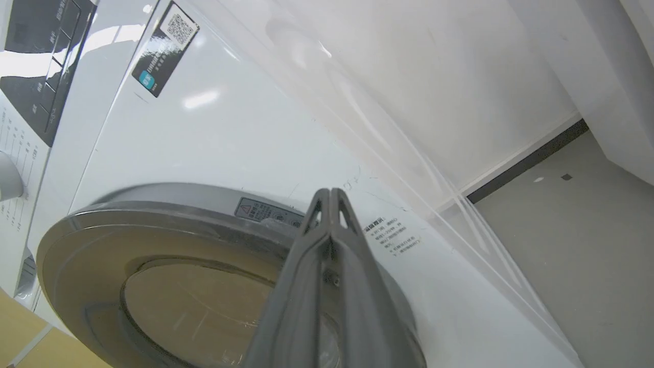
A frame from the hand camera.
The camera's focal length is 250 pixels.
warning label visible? Yes.
